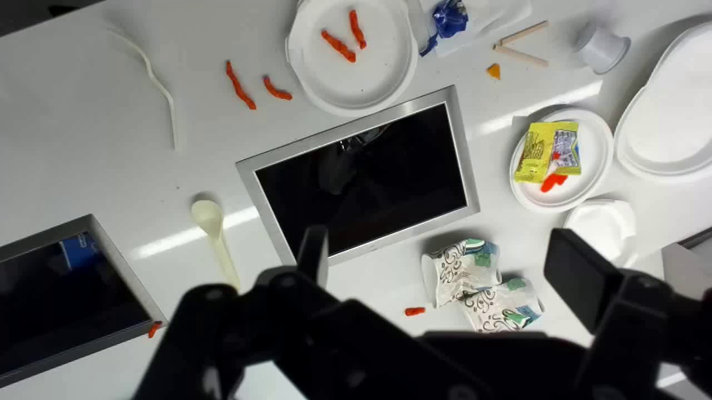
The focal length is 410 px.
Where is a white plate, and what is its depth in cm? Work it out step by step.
Location: (384, 78)
Edges: (286, 58), (417, 58)
Size in pixels = 417 − 286 = 131 px
Actual size ≈ 14.9 cm
Distance from the camera = focal length × actual size ÷ size in pixels = 410 × 14.9 ÷ 131 = 46.6 cm
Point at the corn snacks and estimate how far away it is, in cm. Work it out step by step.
Location: (339, 45)
Edges: (322, 31), (355, 60)
Size in pixels = √((355 − 322)² + (60 − 31)²) = 44 px
Actual size ≈ 4.8 cm
Distance from the camera = focal length × actual size ÷ size in pixels = 410 × 4.8 ÷ 44 = 44.7 cm
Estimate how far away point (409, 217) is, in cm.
57.3
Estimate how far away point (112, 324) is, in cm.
56.4
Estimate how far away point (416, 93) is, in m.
0.501
